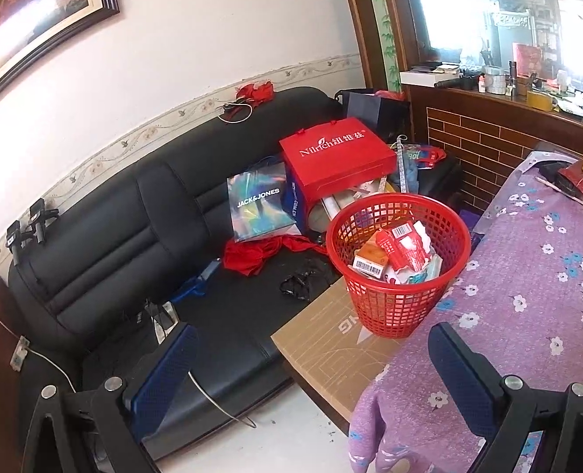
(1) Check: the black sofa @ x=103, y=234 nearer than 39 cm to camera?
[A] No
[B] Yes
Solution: A
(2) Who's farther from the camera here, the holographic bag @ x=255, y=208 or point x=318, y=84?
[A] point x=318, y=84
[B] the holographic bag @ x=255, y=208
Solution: A
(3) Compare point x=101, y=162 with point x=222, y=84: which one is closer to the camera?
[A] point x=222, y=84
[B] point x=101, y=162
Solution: B
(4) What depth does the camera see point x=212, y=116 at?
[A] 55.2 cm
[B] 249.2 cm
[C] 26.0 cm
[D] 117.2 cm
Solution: D
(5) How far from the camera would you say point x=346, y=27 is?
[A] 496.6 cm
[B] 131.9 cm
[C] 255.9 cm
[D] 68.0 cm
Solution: B
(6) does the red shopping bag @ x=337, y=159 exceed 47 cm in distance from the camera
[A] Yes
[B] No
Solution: A
